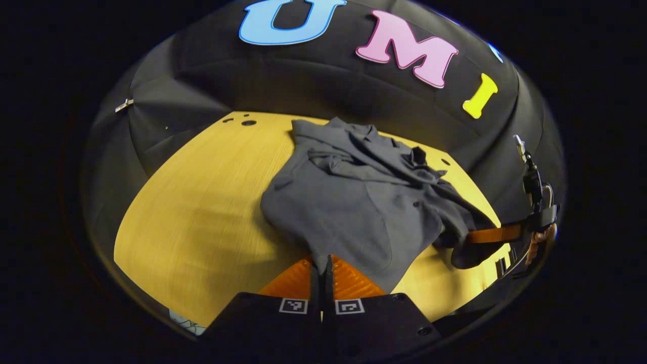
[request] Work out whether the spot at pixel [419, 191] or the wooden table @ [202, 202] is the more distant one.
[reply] spot at pixel [419, 191]
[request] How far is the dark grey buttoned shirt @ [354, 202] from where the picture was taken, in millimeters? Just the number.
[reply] 287
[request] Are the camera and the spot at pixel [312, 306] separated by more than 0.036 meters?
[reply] Yes
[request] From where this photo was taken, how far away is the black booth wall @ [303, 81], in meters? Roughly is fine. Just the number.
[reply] 0.43
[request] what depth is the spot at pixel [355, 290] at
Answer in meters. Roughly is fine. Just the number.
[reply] 0.08
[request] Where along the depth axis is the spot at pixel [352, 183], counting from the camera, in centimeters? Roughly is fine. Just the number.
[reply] 33
